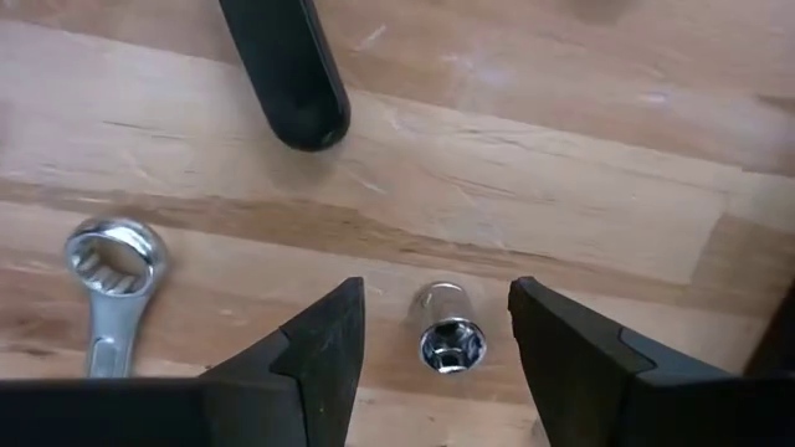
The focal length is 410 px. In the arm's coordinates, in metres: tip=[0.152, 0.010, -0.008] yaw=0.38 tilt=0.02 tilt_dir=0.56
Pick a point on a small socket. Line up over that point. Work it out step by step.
Small socket: pixel (447, 338)
Going straight down, the gripper lands at: (440, 279)
Offset right in the picture: about 0.000 m
Offset up in the picture: about -0.010 m
Picture right, in the arm's axes = (cos(yaw), sin(yaw)) = (cos(0.38), sin(0.38)) = (0.929, 0.371)
Picture up, in the arm's axes = (-sin(yaw), cos(yaw)) = (-0.371, 0.929)
Move = offset right * picture right + offset up * picture up = 0.000 * (0.929, 0.371) + (-0.010) * (-0.371, 0.929) = (0.004, -0.009) m
Target = tip + move = (0.152, 0.010) + (0.004, -0.009) = (0.156, 0.001) m
Distance to move = sqrt(0.004^2 + (-0.009)^2) = 0.010 m
Lined up before moving (within 0.02 m)? 0.010 < 0.02, so yes
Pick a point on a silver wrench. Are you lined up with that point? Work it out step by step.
Silver wrench: pixel (113, 279)
Going straight down, the gripper lands at: (440, 279)
Offset right in the picture: about -0.090 m
Offset up in the picture: about 0.004 m
Picture right, in the arm's axes = (cos(yaw), sin(yaw)) = (cos(0.38), sin(0.38)) = (0.929, 0.371)
Picture up, in the arm's axes = (-sin(yaw), cos(yaw)) = (-0.371, 0.929)
Move = offset right * picture right + offset up * picture up = -0.090 * (0.929, 0.371) + 0.004 * (-0.371, 0.929) = (-0.085, -0.030) m
Target = tip + move = (0.152, 0.010) + (-0.085, -0.030) = (0.067, -0.020) m
Distance to move = sqrt((-0.085)^2 + (-0.030)^2) = 0.090 m
Lined up (within 0.02 m)? 0.090 >= 0.02, so no
